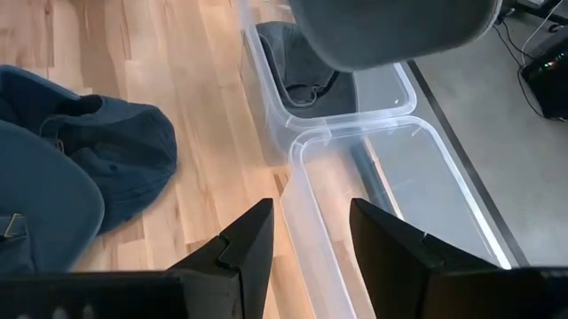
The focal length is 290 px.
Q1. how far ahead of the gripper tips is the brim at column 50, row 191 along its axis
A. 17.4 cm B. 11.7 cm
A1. A

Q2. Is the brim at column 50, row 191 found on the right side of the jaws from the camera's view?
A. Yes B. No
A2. B

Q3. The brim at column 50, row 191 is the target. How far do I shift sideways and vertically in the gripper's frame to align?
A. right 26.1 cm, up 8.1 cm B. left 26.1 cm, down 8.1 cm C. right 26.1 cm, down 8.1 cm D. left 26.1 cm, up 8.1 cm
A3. B

